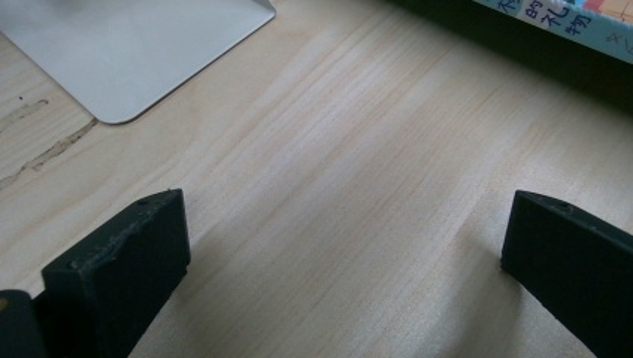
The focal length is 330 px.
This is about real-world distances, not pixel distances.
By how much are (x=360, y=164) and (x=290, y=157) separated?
24mm

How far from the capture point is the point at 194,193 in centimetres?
10.7

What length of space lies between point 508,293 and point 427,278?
0.023 metres

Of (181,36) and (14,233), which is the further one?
(181,36)

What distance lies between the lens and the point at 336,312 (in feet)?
0.297

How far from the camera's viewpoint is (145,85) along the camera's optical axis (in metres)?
0.126

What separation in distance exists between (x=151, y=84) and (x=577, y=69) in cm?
17.1

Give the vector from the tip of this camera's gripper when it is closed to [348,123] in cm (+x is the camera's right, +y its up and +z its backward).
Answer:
(0.2, 2.8, -0.6)

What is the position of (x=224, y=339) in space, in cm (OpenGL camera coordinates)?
(-2.5, -4.4, -8.8)

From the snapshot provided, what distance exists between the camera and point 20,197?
0.106 meters

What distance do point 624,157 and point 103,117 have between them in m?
0.187

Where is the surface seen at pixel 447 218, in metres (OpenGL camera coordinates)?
(0.041, -0.012, -0.102)

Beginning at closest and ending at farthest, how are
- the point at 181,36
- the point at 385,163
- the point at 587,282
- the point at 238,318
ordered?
the point at 587,282
the point at 238,318
the point at 385,163
the point at 181,36

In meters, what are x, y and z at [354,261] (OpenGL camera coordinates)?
(0.011, -0.025, -0.097)

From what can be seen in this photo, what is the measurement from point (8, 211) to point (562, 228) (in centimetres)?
15.6

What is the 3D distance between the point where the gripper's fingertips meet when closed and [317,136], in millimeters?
25

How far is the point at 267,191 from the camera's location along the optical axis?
0.107m

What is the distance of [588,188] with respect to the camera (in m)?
0.106

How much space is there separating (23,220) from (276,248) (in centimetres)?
8.2

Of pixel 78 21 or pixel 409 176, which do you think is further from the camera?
pixel 78 21

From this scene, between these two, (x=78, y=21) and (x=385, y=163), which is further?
(x=78, y=21)

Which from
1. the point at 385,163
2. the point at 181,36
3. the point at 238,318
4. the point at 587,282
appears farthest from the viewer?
the point at 181,36

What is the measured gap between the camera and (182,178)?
0.110 m

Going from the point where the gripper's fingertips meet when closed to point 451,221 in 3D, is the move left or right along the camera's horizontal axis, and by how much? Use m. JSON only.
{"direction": "right", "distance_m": 0.033}

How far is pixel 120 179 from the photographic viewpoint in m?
0.109

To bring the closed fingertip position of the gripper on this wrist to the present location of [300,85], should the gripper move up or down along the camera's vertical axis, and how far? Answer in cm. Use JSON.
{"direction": "up", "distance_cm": 4.4}

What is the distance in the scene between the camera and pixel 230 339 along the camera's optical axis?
8.8cm
